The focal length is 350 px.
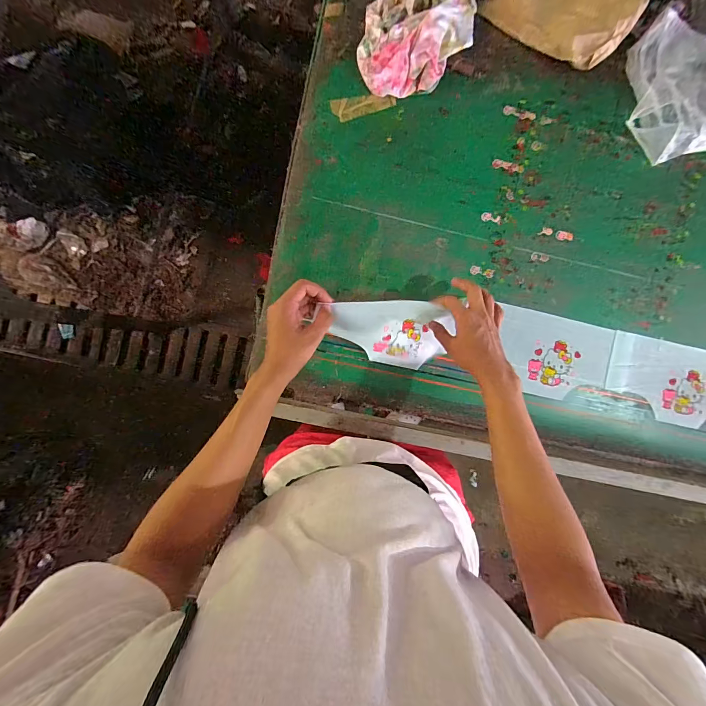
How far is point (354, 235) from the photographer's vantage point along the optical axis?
2.114ft

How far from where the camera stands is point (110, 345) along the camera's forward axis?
1.608m

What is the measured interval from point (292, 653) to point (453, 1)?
91.8 cm

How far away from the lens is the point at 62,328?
59.74 inches

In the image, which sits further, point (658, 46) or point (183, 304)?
point (183, 304)

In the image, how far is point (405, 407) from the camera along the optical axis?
662mm

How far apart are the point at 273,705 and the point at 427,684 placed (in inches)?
3.45

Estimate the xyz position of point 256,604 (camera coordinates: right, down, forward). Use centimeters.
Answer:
(-6.2, 16.4, 23.5)

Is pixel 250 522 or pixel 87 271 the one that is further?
pixel 87 271

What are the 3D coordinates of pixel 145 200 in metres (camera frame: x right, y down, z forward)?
(-0.821, -0.611, 1.449)

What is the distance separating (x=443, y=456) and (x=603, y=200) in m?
0.587

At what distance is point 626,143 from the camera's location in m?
0.663

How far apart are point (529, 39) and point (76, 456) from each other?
2103 mm

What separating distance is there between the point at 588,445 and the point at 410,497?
0.594 metres

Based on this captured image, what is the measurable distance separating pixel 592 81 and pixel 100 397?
6.564ft

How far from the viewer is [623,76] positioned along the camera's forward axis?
26.14 inches

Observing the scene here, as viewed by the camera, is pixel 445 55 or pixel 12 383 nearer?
pixel 445 55

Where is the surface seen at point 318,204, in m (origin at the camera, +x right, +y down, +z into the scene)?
(-0.060, -0.270, 0.645)

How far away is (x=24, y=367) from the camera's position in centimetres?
129.4

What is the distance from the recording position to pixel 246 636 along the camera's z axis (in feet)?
0.684

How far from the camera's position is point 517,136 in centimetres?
66.1

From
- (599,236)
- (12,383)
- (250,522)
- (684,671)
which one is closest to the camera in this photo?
(684,671)

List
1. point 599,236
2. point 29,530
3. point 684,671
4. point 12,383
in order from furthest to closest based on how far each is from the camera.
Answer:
point 29,530, point 12,383, point 599,236, point 684,671
